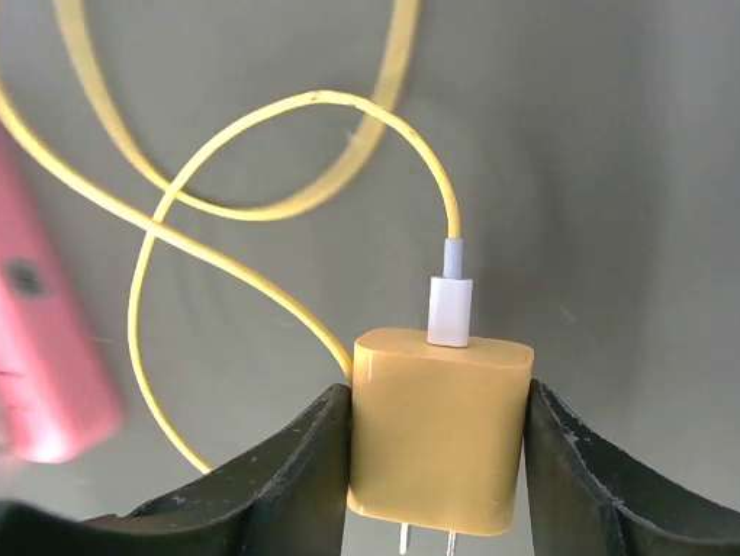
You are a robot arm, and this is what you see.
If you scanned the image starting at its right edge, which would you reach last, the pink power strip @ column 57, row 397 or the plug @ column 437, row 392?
the pink power strip
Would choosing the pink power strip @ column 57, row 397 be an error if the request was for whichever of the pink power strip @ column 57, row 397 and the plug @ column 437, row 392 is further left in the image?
no
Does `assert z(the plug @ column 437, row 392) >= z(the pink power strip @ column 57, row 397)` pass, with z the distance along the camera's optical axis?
no
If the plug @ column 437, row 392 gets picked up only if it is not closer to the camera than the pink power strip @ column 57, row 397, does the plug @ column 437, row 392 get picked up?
no
